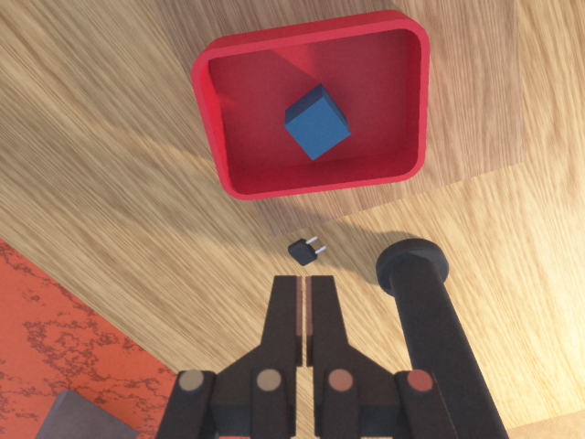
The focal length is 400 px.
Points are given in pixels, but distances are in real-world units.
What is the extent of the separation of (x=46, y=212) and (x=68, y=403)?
1663mm

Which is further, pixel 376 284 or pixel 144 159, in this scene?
pixel 376 284

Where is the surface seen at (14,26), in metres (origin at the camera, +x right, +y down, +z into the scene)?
(-0.255, -0.177, 0.365)

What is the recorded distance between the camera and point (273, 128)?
41.4 cm

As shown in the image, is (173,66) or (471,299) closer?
(173,66)

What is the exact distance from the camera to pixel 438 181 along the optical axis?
0.451m

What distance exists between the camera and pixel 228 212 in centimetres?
47.9

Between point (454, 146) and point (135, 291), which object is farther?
point (135, 291)

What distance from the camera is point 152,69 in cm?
38.6

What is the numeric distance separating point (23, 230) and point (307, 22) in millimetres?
421

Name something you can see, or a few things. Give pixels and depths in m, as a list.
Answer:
- bin (351, 76): 0.384 m
- charger (304, 251): 0.492 m
- cube (316, 122): 0.364 m

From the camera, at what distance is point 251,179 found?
0.425 metres

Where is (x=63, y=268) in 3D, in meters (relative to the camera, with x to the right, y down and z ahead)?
(-0.306, 0.065, 0.533)

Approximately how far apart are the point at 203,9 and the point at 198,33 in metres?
0.021

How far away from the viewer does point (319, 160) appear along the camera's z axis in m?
0.435

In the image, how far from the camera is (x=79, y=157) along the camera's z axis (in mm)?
440

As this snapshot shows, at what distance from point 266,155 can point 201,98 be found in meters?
0.106

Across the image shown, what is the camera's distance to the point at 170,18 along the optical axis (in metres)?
0.360
